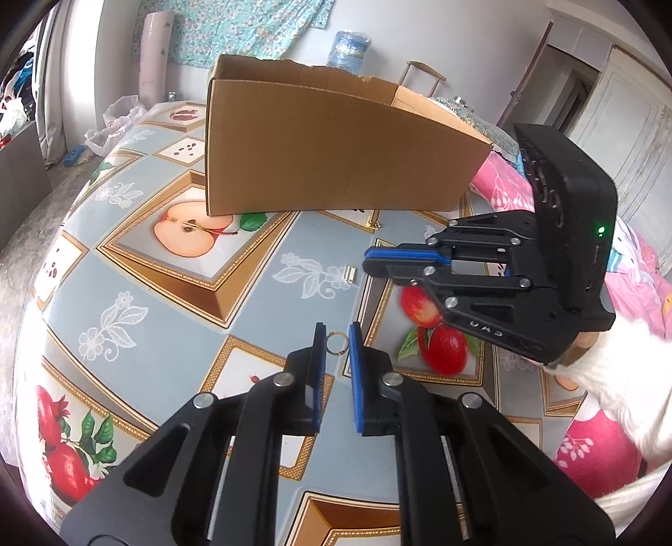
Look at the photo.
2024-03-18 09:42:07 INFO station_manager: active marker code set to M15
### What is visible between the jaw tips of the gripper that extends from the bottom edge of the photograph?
A small, thin ring-shaped item is visible between the jaw tips.

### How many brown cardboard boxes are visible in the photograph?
There is one brown cardboard box.

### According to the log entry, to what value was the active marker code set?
The active marker code was set to M15.

### Quick one: the surface at column 268, row 305 nearer the lens than the surface at column 448, row 90?
Yes

### Quick one: the surface at column 292, row 277 or the spot at column 176, row 319, which is farther out from the camera?
The surface at column 292, row 277

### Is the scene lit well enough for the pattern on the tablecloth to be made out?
Yes, the scene is bright enough for the tablecloth pattern to be seen clearly.

### Figure out whether the surface at column 434, row 158 or the surface at column 318, row 110 is nearer the camera.
The surface at column 318, row 110

